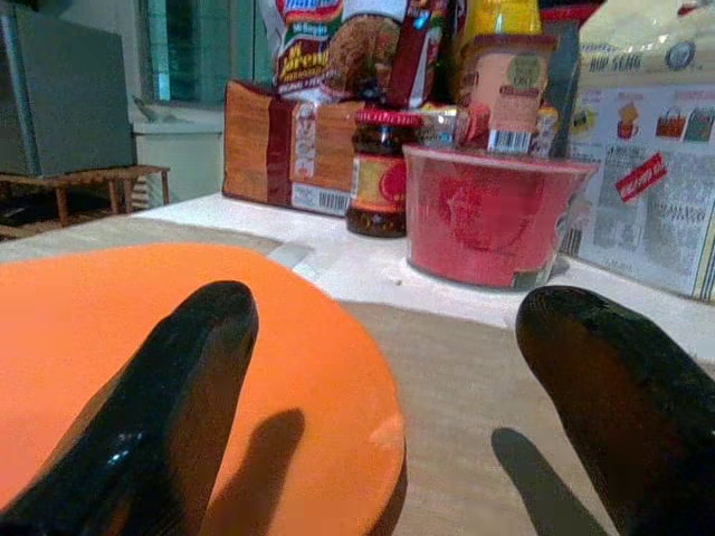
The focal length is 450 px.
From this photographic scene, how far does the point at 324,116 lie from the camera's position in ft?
1.419

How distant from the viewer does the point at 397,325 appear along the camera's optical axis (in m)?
0.225

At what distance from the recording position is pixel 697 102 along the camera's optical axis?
0.918ft

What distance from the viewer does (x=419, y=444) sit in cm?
14.0

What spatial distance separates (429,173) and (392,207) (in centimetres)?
10.8

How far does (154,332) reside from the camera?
7.3 centimetres

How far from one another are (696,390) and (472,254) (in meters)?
0.229

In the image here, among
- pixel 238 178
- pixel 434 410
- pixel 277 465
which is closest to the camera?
pixel 277 465

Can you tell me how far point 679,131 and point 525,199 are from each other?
123mm

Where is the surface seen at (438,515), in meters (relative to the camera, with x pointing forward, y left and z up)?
(0.116, -0.021, -0.065)

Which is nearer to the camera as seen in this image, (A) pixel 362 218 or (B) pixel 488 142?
(B) pixel 488 142

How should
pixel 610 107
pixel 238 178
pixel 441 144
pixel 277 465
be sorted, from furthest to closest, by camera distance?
pixel 238 178 → pixel 441 144 → pixel 610 107 → pixel 277 465

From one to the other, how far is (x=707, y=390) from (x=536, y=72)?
28.9 centimetres

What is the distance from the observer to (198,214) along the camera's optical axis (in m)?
0.425

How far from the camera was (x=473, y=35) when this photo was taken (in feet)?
1.304

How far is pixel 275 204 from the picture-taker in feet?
1.584

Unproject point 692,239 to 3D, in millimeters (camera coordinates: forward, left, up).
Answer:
(299, -226, 17)

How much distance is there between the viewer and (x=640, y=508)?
0.225 feet

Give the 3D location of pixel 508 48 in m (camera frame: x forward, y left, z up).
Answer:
(0.296, -0.102, 0.143)

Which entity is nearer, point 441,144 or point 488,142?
point 488,142

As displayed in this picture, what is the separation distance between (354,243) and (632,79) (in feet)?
0.774

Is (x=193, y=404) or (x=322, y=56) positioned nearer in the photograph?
(x=193, y=404)

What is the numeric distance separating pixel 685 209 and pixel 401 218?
20.7 cm
